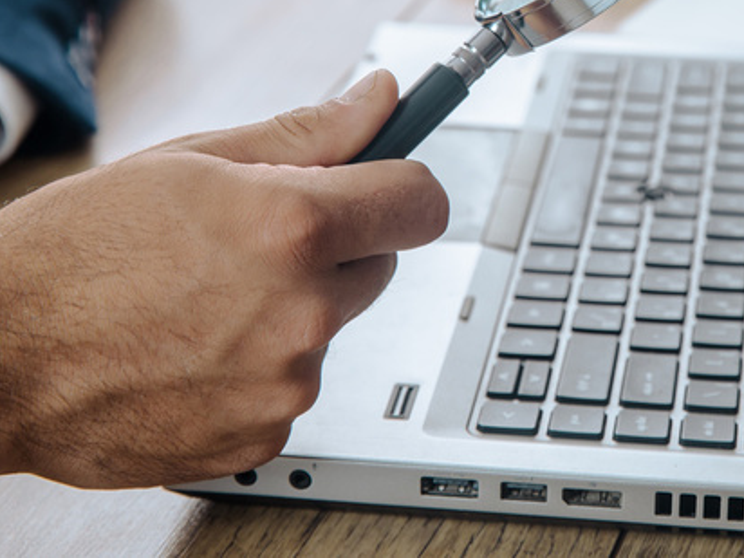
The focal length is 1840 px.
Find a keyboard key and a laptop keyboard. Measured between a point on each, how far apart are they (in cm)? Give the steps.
Keyboard key: pixel (567, 192), depth ≈ 65.8 cm
Laptop keyboard: pixel (681, 264), depth ≈ 61.9 cm
Difference in the image plane ≈ 4.6 cm
Depth difference = 65.8 - 61.9 = 3.9 cm
Straight-line distance = √(difference in the image plane² + depth difference²) = √(4.6² + 3.9²) = 6.0 cm
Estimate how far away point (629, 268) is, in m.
0.61
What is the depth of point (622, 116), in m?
0.71
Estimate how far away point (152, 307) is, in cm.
51.5
